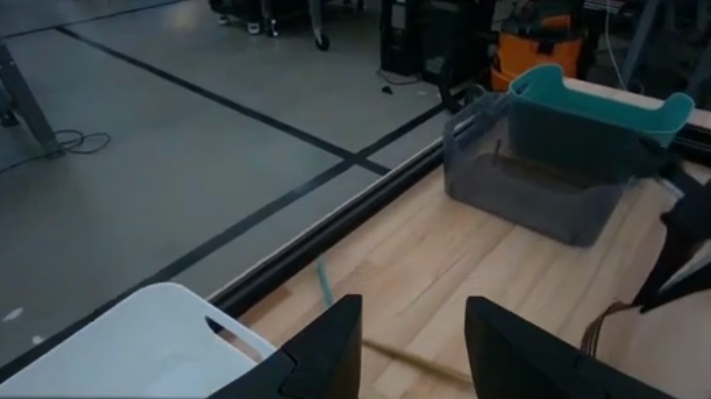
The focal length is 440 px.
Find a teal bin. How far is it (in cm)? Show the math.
Position in the image: (578, 130)
Endpoints: (512, 107), (668, 144)
Size in pixels = √((668 - 512)² + (144 - 107)²) = 160 px
Physical size ≈ 17.8 cm
Distance = focal length · physical size / size in pixels = 440 · 17.8 / 160 = 49.0 cm
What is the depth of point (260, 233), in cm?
174.2
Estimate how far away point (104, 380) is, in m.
0.29
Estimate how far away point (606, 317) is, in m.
0.38
